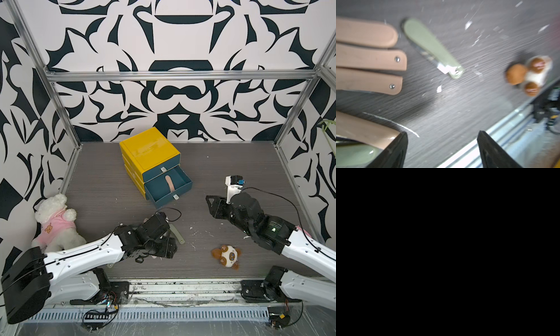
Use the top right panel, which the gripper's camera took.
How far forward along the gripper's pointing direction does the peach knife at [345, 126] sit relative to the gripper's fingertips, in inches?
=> Roughly 0.4 in.
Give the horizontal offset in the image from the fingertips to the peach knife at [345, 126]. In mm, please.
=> 103 mm left.
